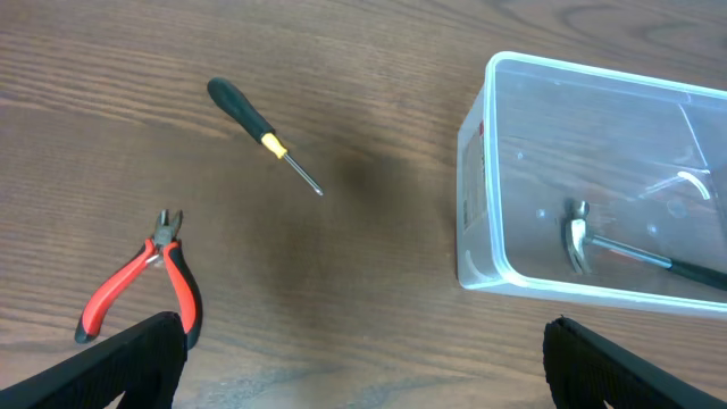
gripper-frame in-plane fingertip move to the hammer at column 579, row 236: 7.9 inches to the right, then 4.2 inches down.
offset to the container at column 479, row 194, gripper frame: 3.2 inches to the right, then 1.5 inches down, then 6.8 inches forward.
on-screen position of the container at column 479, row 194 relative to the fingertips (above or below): Above.
